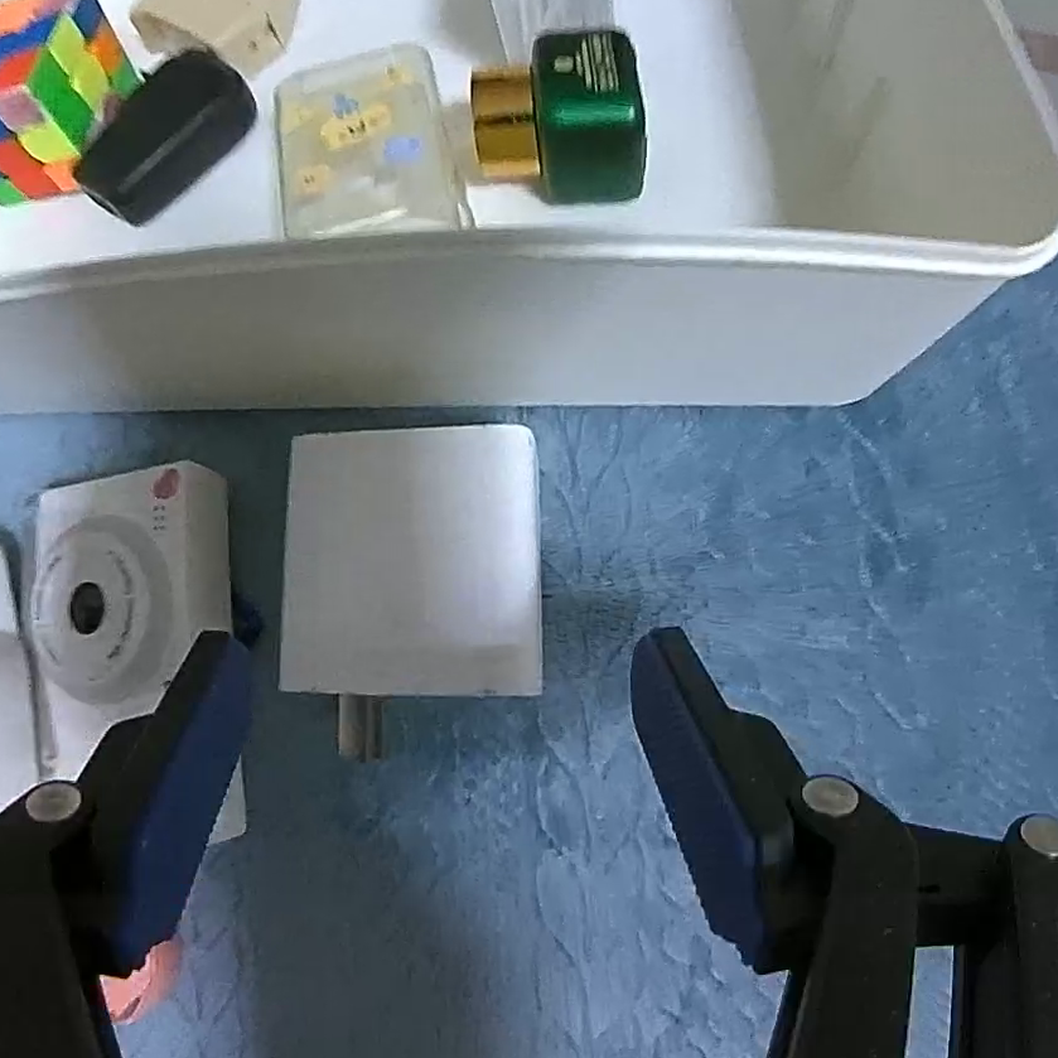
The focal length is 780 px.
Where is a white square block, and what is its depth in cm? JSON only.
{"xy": [415, 590], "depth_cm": 14.6}
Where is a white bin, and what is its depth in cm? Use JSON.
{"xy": [856, 146], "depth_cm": 17.3}
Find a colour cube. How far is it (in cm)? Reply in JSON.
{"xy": [29, 78], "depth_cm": 18.2}
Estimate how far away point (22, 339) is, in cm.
14.3
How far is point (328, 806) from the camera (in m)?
0.160
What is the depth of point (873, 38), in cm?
15.5
